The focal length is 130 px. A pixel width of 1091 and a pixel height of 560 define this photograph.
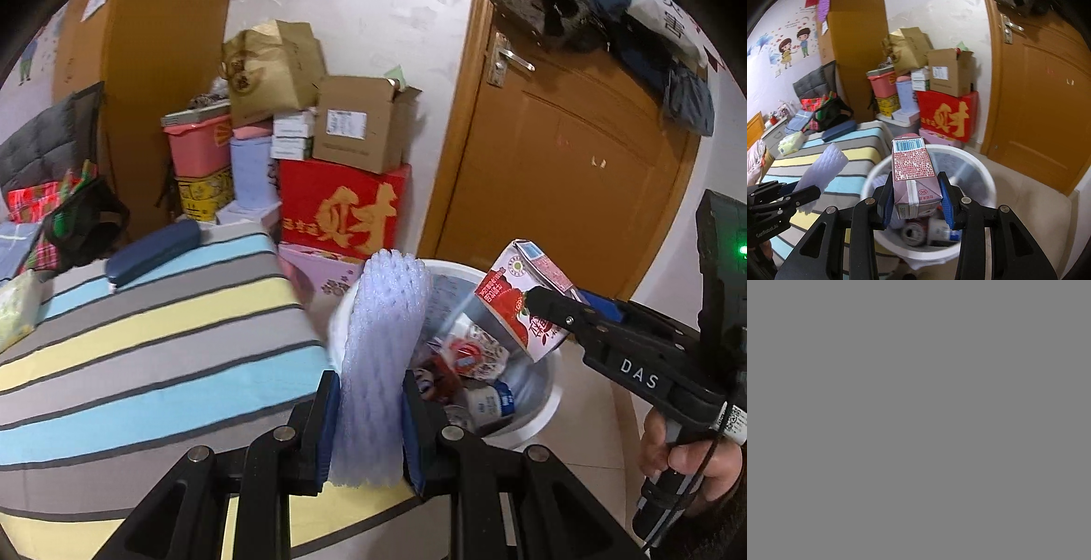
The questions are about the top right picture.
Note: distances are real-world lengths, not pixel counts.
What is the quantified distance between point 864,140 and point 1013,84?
75.0 cm

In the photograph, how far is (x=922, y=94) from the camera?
844 millimetres

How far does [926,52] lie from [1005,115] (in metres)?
0.615

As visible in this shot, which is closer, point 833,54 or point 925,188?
point 925,188

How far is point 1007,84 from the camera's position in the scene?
1.767ft

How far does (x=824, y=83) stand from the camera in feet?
2.260

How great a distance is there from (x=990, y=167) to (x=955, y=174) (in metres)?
0.679

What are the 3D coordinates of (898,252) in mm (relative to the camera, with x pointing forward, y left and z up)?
(131, 23, -146)

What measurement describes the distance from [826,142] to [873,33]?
105.0 centimetres

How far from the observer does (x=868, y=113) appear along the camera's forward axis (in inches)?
45.26

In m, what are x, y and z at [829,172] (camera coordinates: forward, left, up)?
(0.132, 0.103, -0.036)

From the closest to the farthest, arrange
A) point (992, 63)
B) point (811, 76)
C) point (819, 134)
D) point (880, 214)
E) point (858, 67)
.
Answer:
point (880, 214)
point (819, 134)
point (992, 63)
point (811, 76)
point (858, 67)

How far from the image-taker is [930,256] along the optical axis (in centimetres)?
12.2

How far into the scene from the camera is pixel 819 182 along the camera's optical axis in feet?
0.404

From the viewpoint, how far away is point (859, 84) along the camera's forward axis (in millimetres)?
971

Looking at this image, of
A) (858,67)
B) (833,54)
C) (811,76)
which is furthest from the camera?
(858,67)

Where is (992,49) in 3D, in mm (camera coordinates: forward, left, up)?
(490, -416, 504)

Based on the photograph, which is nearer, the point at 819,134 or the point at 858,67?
the point at 819,134

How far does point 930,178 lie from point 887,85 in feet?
3.301

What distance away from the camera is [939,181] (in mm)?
105

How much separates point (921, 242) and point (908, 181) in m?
0.176

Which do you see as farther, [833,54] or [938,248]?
[833,54]

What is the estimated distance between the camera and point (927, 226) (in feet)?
0.696
